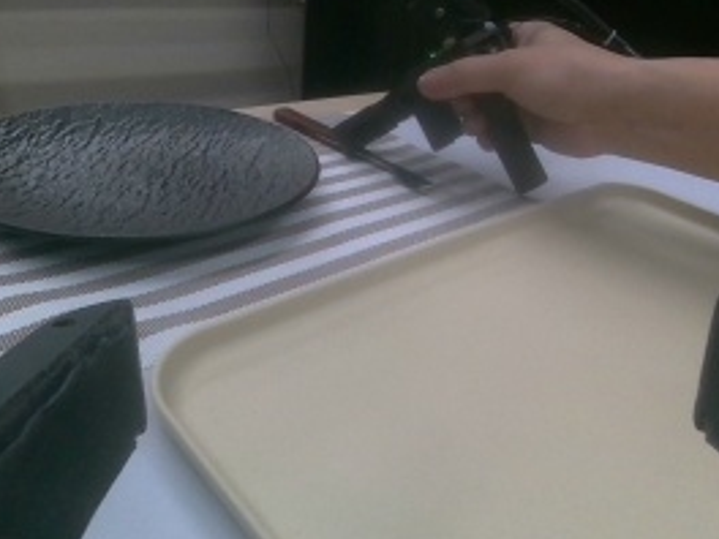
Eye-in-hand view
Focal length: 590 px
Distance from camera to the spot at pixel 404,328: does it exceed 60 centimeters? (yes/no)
no

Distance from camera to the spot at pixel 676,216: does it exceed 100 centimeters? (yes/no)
no

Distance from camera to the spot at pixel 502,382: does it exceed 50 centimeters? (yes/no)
no

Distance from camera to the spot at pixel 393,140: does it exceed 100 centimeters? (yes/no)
no

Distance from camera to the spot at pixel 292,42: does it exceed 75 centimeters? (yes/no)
yes

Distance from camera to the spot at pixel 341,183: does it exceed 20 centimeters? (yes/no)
yes

